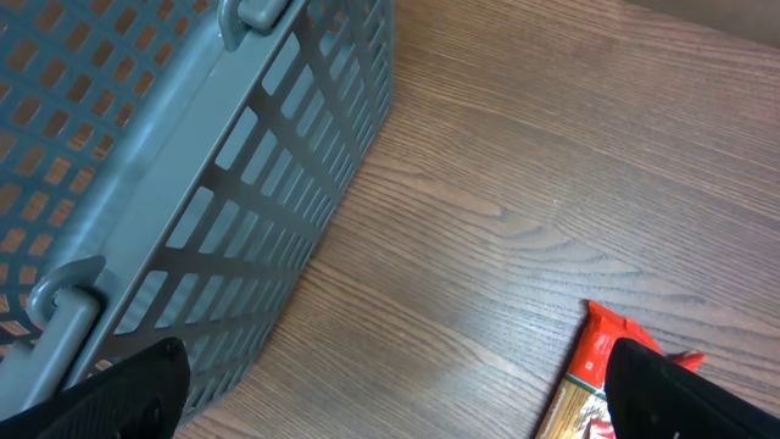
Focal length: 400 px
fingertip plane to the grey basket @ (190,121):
6.8 cm
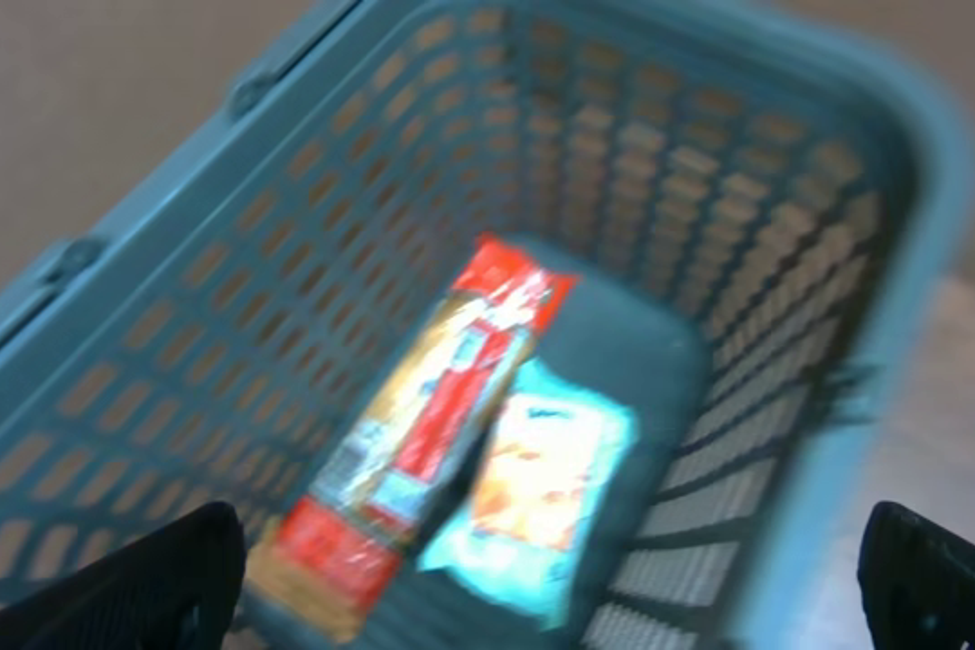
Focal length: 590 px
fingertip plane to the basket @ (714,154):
27.3 cm
